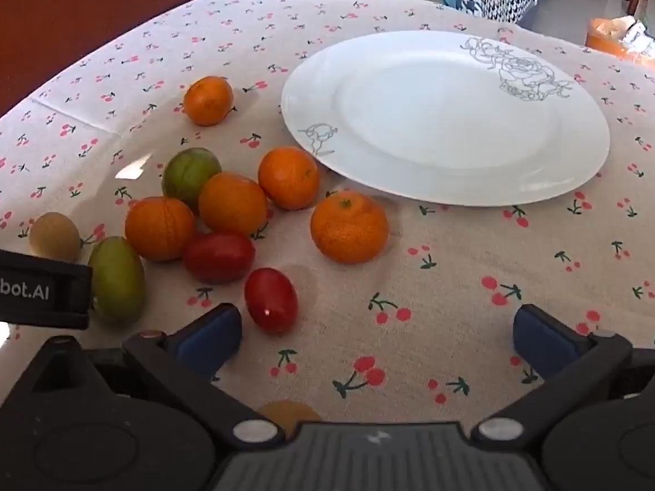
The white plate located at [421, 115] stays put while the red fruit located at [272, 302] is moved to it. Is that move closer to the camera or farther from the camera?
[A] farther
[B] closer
A

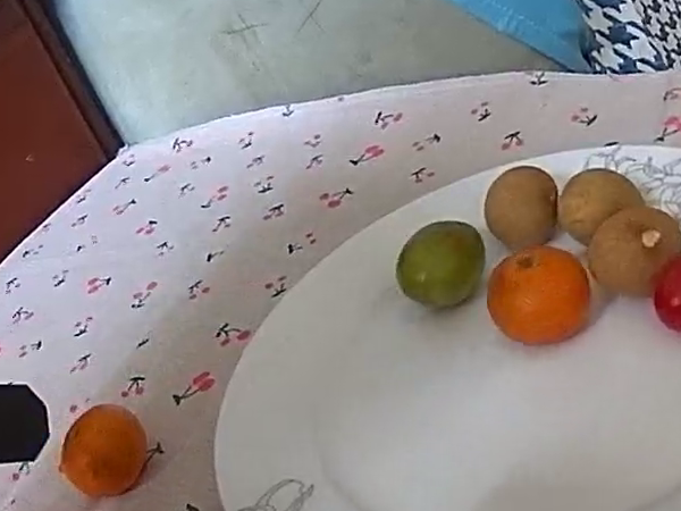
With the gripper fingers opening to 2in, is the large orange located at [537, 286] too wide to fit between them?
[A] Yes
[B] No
B

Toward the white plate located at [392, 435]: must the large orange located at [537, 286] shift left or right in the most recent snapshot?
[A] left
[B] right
A

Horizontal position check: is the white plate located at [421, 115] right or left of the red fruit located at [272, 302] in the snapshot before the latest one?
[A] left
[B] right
B

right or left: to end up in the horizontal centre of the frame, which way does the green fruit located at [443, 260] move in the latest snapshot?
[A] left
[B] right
A

